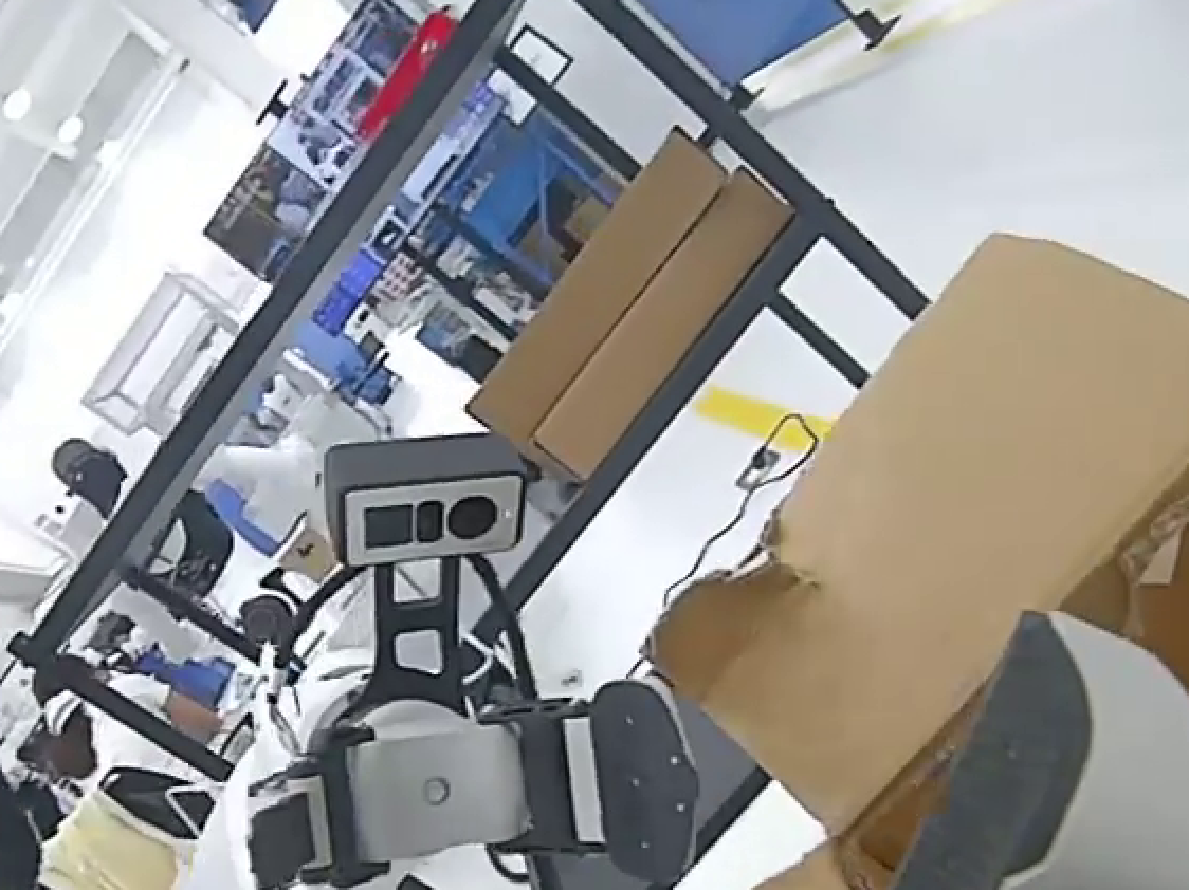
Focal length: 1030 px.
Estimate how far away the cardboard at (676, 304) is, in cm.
92.6
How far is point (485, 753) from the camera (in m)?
0.33
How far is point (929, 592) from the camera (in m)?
0.39
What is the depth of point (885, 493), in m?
0.41
